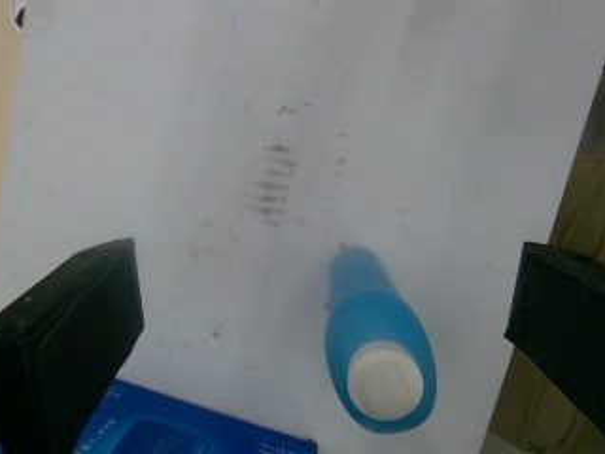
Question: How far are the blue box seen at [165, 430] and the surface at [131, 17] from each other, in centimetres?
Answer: About 36.5 cm.

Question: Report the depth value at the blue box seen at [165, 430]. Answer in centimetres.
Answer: About 34.1 cm.

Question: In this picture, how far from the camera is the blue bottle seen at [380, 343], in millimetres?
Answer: About 188 mm.

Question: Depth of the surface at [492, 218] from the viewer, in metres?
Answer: About 0.354 m.

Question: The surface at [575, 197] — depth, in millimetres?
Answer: About 455 mm.

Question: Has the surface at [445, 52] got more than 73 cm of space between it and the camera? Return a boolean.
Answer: False

